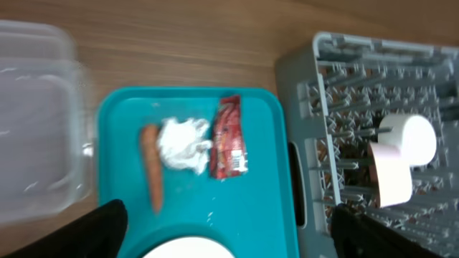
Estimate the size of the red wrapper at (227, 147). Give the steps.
True size ≈ 12.6 cm
Edges: (225, 98), (229, 176)
Size in pixels = √((229 - 225)² + (176 - 98)²) = 78 px
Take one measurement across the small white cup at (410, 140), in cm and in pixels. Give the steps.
True size ≈ 11.9 cm
Edges: (378, 139), (436, 141)
Size in pixels = √((436 - 378)² + (141 - 139)²) = 58 px
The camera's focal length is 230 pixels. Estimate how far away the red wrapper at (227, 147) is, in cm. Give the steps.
Depth = focal length · true size / size in pixels = 230 · 12.6 / 78 = 37.2 cm
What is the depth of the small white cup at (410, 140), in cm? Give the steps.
Depth = focal length · true size / size in pixels = 230 · 11.9 / 58 = 47.2 cm
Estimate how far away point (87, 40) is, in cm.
33.6
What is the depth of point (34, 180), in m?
0.291
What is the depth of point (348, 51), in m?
0.433
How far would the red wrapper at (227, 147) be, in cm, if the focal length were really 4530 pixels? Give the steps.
Depth = focal length · true size / size in pixels = 4530 · 12.6 / 78 = 731.8 cm
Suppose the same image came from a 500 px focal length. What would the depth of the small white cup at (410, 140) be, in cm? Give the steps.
Depth = focal length · true size / size in pixels = 500 · 11.9 / 58 = 102.6 cm
